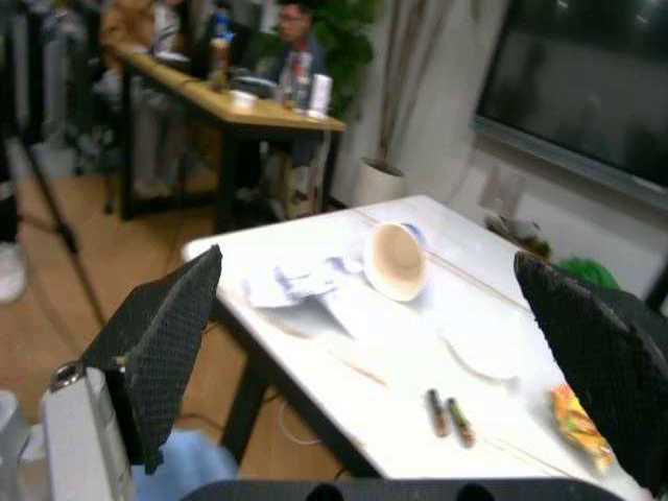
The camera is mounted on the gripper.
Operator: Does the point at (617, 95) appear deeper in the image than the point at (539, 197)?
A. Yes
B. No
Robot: B
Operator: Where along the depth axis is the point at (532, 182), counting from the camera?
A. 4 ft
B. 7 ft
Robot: B
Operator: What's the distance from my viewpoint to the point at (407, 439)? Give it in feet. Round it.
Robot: 1 ft
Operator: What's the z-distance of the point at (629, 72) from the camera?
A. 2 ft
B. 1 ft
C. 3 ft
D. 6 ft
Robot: D
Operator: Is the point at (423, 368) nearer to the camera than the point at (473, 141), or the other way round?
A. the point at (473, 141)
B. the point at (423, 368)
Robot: B
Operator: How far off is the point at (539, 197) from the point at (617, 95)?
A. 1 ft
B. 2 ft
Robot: B
